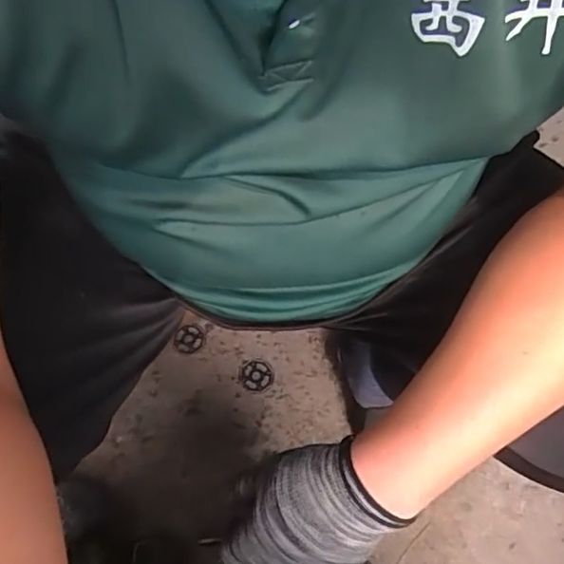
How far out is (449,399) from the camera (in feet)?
1.15

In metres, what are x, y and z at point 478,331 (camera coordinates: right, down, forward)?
(0.123, 0.031, 0.356)

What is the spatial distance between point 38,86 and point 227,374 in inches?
24.17

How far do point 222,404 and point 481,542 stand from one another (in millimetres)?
394

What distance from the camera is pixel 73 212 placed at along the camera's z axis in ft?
1.40

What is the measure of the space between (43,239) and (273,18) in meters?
0.24

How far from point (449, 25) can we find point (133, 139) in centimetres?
16.7

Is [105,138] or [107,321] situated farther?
[107,321]

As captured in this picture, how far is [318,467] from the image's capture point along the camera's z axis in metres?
0.37

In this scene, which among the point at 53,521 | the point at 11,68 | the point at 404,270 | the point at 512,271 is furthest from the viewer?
the point at 404,270

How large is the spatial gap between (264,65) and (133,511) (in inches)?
26.20

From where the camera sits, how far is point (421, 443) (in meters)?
0.35

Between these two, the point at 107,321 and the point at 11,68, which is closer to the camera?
the point at 11,68

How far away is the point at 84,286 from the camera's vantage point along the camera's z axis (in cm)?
43.0

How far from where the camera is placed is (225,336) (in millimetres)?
847

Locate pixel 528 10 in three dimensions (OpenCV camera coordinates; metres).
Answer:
(0.107, -0.118, 0.247)

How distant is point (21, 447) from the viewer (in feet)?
1.00

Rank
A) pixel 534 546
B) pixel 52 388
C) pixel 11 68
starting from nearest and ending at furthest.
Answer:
1. pixel 11 68
2. pixel 52 388
3. pixel 534 546

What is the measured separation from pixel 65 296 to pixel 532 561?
2.225 ft

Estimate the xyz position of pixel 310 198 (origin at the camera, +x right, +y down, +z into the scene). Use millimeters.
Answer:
(17, -51, 347)

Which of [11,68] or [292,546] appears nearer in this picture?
[11,68]

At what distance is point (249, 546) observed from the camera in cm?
39.3

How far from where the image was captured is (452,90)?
0.28 meters
